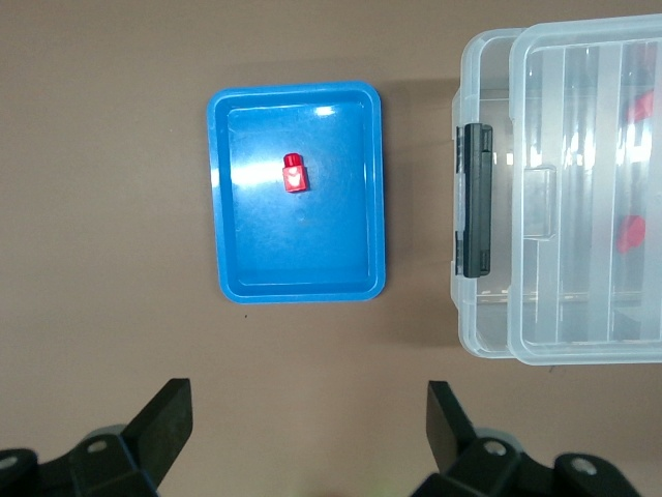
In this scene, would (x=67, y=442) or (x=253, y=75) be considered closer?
(x=253, y=75)

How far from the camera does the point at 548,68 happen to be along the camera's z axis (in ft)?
1.660

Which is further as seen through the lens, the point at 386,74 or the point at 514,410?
the point at 514,410

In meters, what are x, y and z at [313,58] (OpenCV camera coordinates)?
(-0.031, -0.299, 0.614)

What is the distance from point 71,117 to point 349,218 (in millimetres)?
477

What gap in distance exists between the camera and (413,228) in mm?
645

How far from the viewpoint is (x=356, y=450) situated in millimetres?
705

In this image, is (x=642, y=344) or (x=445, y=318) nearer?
(x=642, y=344)

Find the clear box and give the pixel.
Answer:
[486,343]

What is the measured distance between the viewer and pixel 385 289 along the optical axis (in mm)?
661

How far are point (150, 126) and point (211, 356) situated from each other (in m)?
0.394

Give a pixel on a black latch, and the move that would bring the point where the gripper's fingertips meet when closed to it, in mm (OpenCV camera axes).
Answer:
(478, 203), offset (178, -120, 301)

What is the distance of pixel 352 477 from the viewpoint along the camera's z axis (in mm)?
713

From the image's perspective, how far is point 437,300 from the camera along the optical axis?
25.97 inches

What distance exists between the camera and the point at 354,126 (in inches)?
24.64

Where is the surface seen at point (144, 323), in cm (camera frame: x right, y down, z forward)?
(-32.7, 12.2, 68.7)

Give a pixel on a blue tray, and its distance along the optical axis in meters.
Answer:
[233, 259], 0.658 meters

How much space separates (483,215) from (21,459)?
459 mm

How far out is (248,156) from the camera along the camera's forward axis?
639 millimetres

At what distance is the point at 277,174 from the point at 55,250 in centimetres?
40.4
